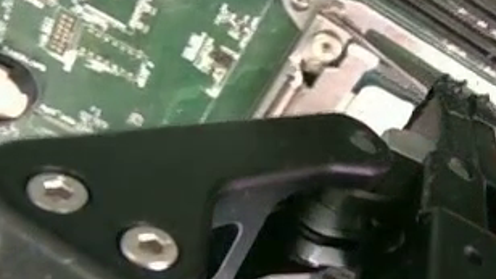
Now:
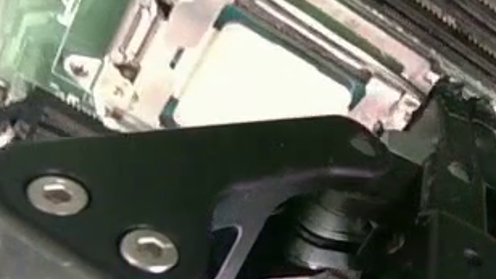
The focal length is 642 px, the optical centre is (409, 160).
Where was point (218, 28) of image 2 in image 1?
[355, 92]
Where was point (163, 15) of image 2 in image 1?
[307, 83]
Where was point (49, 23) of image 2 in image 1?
[198, 96]
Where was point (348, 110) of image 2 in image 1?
hidden
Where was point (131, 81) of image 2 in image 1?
hidden
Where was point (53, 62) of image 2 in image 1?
hidden
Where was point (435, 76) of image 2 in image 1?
out of view
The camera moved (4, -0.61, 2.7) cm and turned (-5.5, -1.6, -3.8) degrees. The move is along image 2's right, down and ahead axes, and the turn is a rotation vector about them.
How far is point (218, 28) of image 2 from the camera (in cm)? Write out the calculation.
Match in image 1: (355, 92)
Lens distortion: small
With the camera's turn undone = (355, 92) rotated by (5.5, 1.6, 3.8) degrees = (379, 26)
Parallax in x = 379 - 218 = 161 px
Pixels from centre = 379 - 409 = -30 px
Depth = (focal length × move right - pixels from centre × move ahead) / parallax = (642 × 4 - (-30) × 2.7) / 161 = (2568 - (-81)) / 161 = 2649 / 161 = 16.5 cm
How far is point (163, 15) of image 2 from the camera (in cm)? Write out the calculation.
Match in image 1: (307, 83)
Lens distortion: small
With the camera's turn undone = (307, 83) rotated by (5.5, 1.6, 3.8) degrees = (331, 14)
Parallax in x = 331 - 163 = 168 px
Pixels from centre = 331 - 409 = -78 px
Depth = (focal length × move right - pixels from centre × move ahead) / parallax = (642 × 4 - (-78) × 2.7) / 168 = (2568 - (-210.6)) / 168 = 2778.6 / 168 = 16.5 cm
